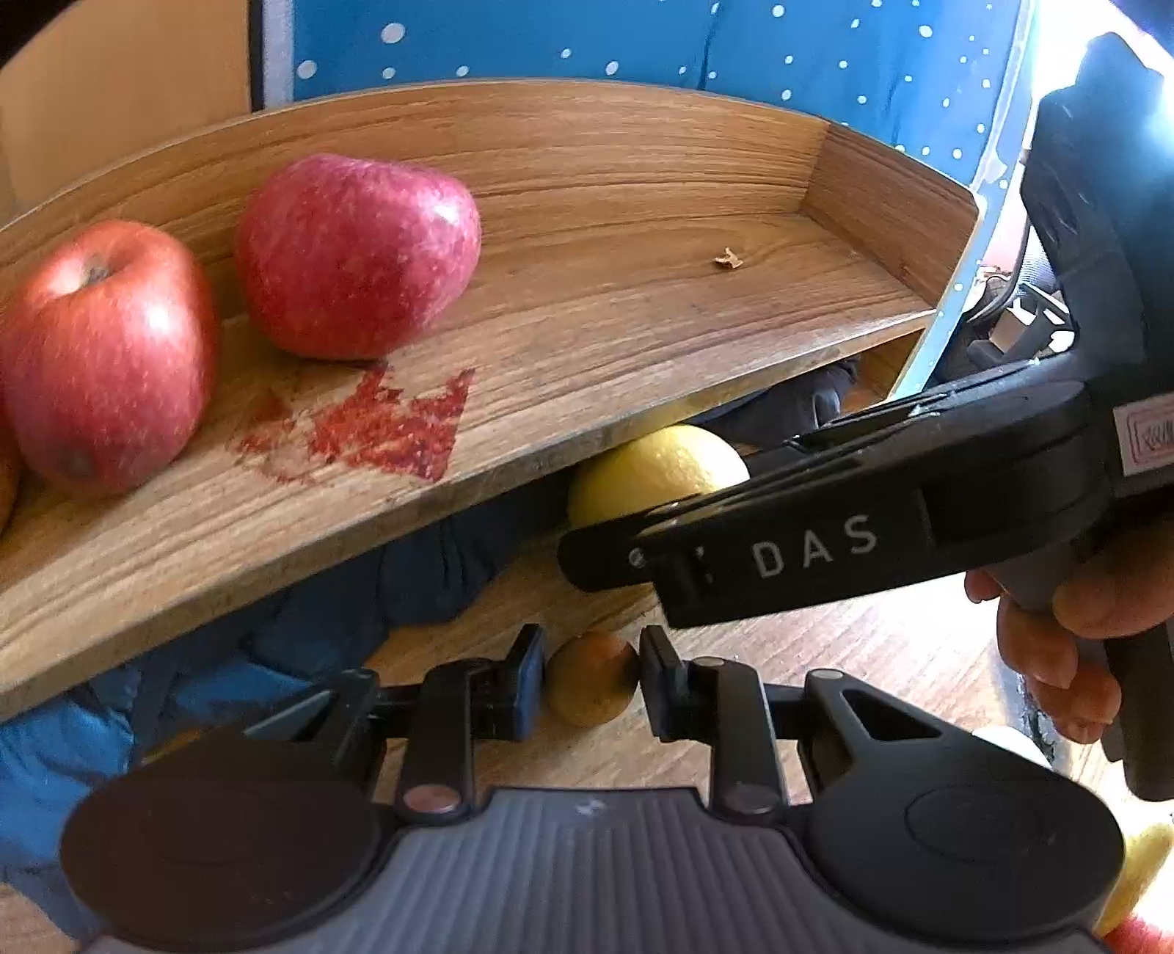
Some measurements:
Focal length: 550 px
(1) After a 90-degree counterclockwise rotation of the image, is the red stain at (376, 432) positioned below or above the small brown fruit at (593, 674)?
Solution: Below
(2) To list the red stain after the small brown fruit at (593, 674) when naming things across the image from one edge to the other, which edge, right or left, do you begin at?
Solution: Right
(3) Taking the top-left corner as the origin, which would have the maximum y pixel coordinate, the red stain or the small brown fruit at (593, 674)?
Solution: The small brown fruit
